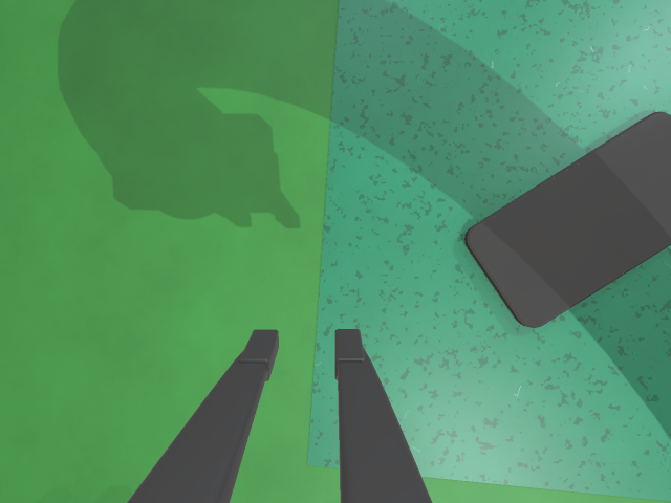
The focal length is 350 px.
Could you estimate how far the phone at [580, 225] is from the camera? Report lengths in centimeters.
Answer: It's 22 cm away.
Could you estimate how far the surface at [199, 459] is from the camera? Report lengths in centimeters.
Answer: It's 7 cm away.
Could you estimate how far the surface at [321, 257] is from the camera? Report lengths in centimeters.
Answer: It's 24 cm away.
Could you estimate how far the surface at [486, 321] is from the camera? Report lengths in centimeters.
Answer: It's 23 cm away.
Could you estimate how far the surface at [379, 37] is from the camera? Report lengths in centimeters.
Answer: It's 25 cm away.
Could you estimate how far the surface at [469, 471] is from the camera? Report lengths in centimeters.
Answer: It's 22 cm away.
